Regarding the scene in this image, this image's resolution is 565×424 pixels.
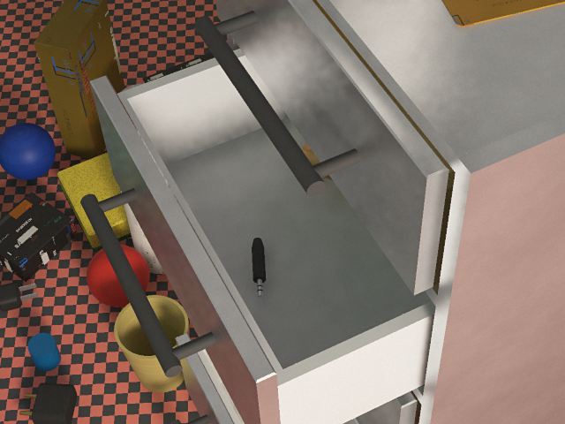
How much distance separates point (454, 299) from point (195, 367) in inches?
17.27

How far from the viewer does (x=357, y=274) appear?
0.706 meters

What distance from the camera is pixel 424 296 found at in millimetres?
693

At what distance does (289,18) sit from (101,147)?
2.330 ft

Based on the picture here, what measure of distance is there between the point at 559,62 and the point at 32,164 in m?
0.802

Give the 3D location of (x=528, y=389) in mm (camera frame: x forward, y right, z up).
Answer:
(695, 163, -118)

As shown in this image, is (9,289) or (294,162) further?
(9,289)

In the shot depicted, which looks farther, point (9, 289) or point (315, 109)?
point (9, 289)

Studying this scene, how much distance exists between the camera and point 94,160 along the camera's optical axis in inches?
47.48

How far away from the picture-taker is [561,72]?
0.504 meters

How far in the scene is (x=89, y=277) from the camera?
108.7 cm

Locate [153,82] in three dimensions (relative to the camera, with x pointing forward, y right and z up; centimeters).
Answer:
(71.5, -8.8, 8.8)

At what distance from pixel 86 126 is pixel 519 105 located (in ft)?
2.581

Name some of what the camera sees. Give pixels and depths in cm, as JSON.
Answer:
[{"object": "ball", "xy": [26, 151], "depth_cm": 118.5}, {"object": "cup", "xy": [140, 345], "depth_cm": 105.8}]

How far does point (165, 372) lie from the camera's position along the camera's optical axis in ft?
1.990

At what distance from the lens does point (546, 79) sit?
0.501 meters

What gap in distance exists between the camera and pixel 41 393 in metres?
1.028

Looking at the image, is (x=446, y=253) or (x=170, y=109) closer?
(x=446, y=253)
